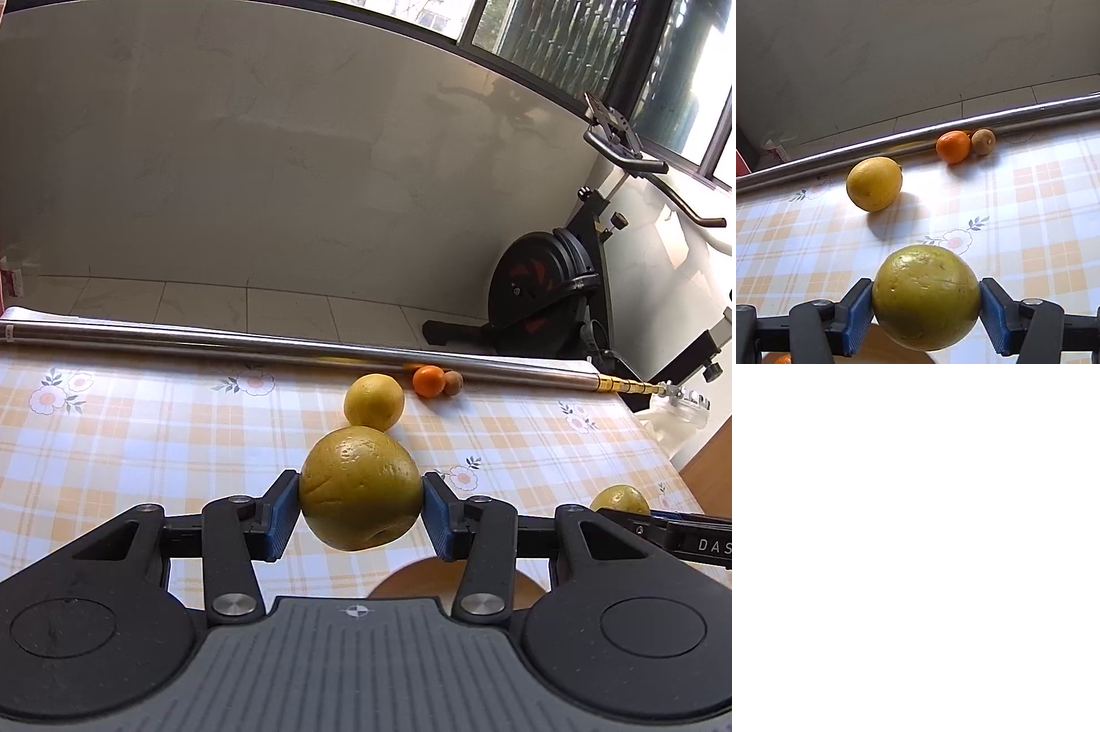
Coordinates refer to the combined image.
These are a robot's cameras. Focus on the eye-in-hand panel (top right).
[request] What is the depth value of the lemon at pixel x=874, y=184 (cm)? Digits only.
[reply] 36.5
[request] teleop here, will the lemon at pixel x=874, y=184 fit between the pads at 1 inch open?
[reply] No.
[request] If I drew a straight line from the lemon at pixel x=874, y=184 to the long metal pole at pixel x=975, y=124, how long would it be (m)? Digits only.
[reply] 0.140
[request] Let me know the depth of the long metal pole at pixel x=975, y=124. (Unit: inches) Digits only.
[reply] 16.3
